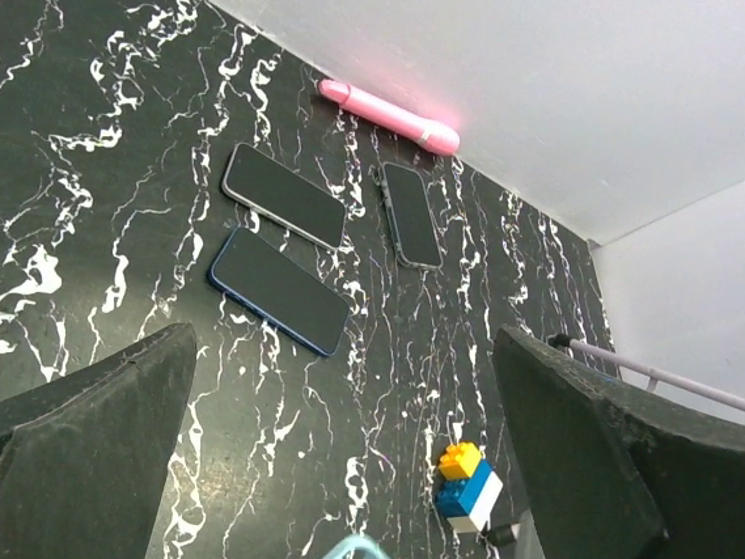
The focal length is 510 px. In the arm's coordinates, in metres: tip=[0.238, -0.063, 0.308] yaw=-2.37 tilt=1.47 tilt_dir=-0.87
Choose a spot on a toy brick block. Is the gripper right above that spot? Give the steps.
Toy brick block: at (457, 465)
Going straight down, the gripper lands at: (85, 485)
Offset right in the image ≈ 0.337 m
Offset up in the image ≈ 0.056 m
Image right, in the arm's axes = (cos(yaw), sin(yaw)) = (cos(-2.37), sin(-2.37)) = (-0.717, -0.697)
Image up, in the arm's axes = (-sin(yaw), cos(yaw)) = (0.697, -0.717)
Move = offset right × image right + offset up × image up = 0.337 × (-0.717, -0.697) + 0.056 × (0.697, -0.717) = (-0.203, -0.275) m
New position = tip + move = (0.238, -0.063) + (-0.203, -0.275) = (0.035, -0.338) m
Distance to move = √((-0.203)² + (-0.275)²) = 0.342 m
Lined up (within 0.02 m)? 0.342 ≥ 0.02, so no
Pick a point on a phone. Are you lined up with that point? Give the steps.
Phone: at (257, 181)
Going straight down, the gripper lands at: (85, 485)
Offset right in the image ≈ 0.083 m
Offset up in the image ≈ 0.311 m
Image right, in the arm's axes = (cos(yaw), sin(yaw)) = (cos(-2.37), sin(-2.37)) = (-0.717, -0.697)
Image up, in the arm's axes = (-sin(yaw), cos(yaw)) = (0.697, -0.717)
Move = offset right × image right + offset up × image up = 0.083 × (-0.717, -0.697) + 0.311 × (0.697, -0.717) = (0.157, -0.281) m
New position = tip + move = (0.238, -0.063) + (0.157, -0.281) = (0.395, -0.344) m
Distance to move = √(0.157² + (-0.281)²) = 0.322 m
Lined up (within 0.02 m)? 0.322 ≥ 0.02, so no
